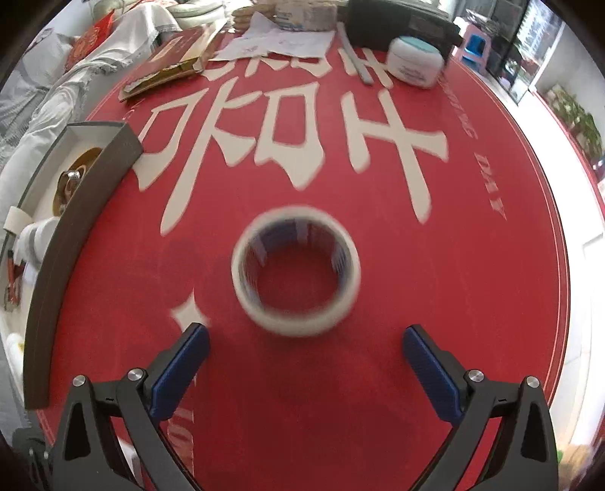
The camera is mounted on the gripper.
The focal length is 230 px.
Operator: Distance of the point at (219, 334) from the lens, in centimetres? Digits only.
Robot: 11.2
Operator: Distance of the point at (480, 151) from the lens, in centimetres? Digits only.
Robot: 15.9
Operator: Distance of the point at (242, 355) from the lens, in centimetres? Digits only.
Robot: 10.9
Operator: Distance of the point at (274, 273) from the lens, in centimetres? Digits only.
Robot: 12.3
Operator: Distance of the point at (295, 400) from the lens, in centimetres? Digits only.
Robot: 10.2
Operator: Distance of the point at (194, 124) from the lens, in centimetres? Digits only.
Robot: 16.3
